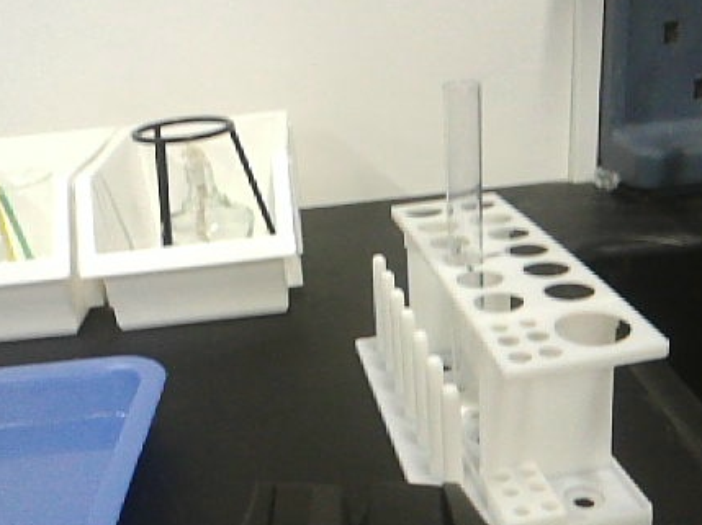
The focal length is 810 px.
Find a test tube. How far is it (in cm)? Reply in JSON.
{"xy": [460, 92], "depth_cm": 37.5}
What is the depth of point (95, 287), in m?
0.643
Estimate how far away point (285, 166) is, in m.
0.594
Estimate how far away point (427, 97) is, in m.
0.827
